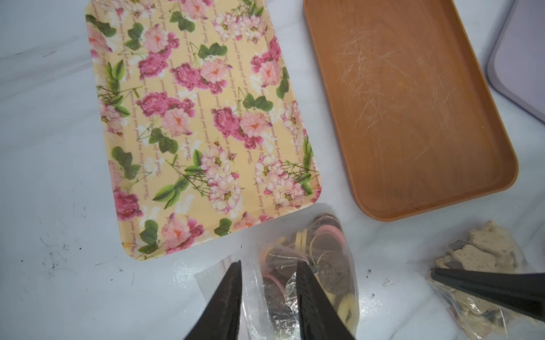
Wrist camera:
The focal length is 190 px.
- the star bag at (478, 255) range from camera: 19.3 centimeters
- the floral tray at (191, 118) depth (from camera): 22.3 centimeters
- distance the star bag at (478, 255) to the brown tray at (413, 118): 15.5 centimeters
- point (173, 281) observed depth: 19.8 centimeters
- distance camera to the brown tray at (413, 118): 24.7 centimeters
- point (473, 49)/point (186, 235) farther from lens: point (473, 49)
